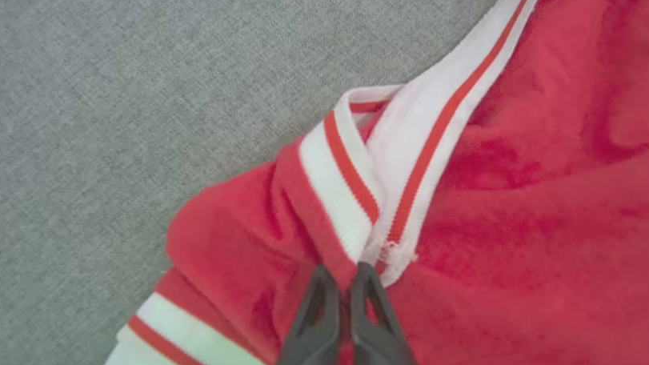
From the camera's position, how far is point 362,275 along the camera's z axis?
0.305 feet

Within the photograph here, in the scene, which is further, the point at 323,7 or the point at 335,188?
the point at 323,7

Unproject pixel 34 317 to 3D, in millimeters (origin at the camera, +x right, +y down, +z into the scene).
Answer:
(-94, 43, 127)

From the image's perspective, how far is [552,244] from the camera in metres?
0.12

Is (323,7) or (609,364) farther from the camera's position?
(323,7)

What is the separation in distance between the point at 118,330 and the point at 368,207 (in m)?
0.09

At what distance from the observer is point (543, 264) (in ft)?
0.38

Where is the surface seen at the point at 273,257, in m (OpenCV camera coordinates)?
(-0.015, 0.022, 0.113)

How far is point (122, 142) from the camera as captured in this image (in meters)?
0.14

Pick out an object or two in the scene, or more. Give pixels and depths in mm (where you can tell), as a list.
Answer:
- garment (602, 250): 115 mm
- striped collar band (402, 172)

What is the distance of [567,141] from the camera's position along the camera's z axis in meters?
0.13

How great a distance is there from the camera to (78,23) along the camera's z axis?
15.7 cm

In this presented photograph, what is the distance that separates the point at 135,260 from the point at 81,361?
3.6 cm

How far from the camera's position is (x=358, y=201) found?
0.347 ft

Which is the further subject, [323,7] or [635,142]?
[323,7]

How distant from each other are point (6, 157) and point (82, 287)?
2.19 inches

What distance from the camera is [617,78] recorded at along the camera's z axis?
0.429ft

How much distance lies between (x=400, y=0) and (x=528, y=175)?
3.31 inches
